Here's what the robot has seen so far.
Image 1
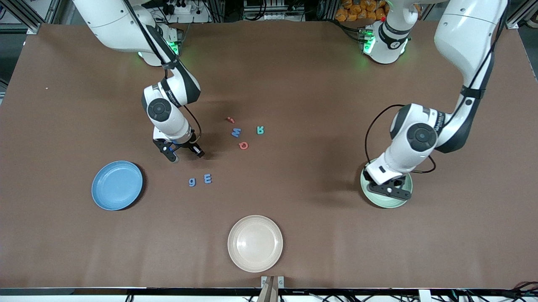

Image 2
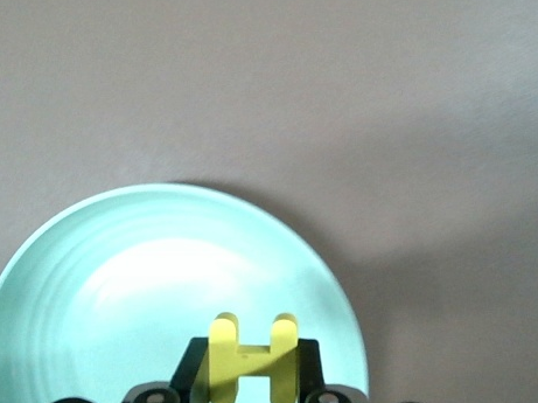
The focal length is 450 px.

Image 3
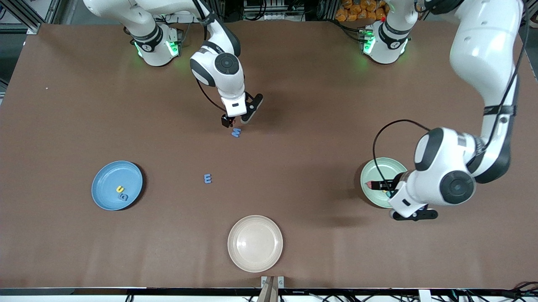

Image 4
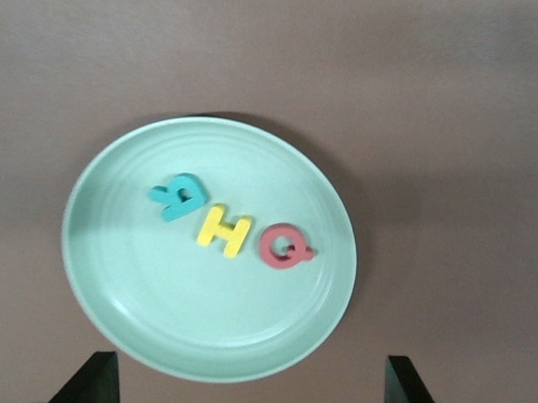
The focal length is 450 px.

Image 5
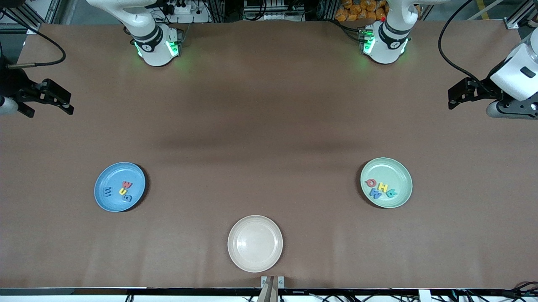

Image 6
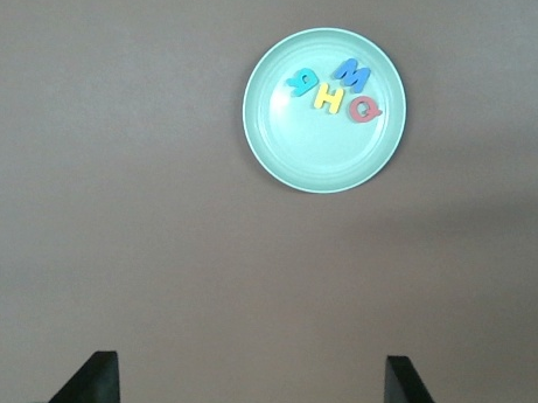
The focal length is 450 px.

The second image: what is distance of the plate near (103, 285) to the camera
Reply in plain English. 24.8 cm or so.
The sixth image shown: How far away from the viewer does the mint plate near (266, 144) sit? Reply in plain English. Somewhere near 58.2 cm.
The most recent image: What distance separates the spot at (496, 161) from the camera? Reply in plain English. It's roughly 57.4 cm from the lens.
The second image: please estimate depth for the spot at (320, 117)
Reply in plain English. 23.8 cm from the camera.
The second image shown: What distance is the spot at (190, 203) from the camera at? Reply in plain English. Close to 22.9 cm.
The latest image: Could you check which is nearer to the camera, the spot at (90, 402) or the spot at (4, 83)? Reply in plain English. The closer one is the spot at (90, 402).
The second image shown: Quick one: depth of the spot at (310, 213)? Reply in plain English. Maybe 24.1 cm.
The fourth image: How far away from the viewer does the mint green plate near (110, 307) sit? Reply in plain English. It's roughly 33.7 cm from the lens.
